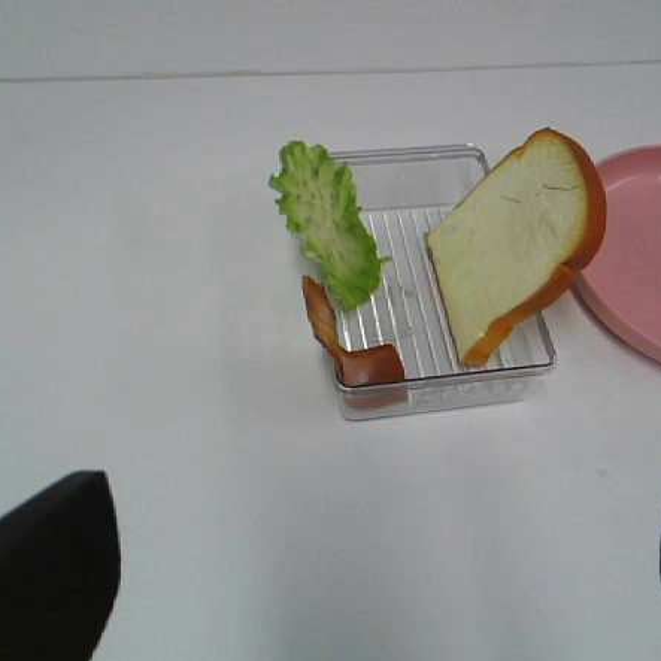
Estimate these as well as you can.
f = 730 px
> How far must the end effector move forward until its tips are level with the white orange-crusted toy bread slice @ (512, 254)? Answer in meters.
0.335
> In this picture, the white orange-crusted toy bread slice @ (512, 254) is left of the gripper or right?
right
